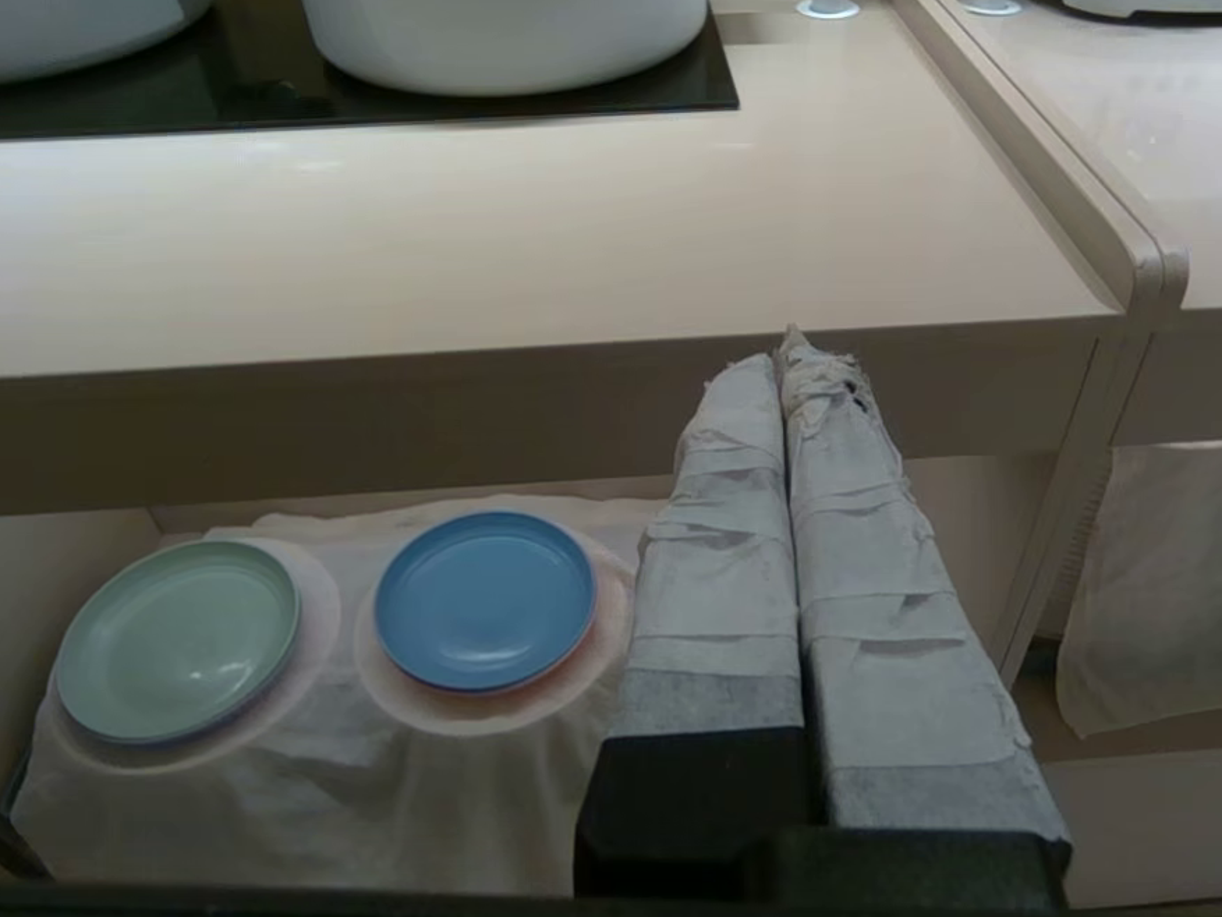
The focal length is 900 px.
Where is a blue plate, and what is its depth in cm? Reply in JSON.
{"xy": [488, 587], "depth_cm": 81.9}
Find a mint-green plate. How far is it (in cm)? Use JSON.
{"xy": [179, 640], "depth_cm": 77.9}
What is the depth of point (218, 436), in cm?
44.1
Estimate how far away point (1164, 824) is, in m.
0.879
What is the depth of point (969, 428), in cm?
48.6
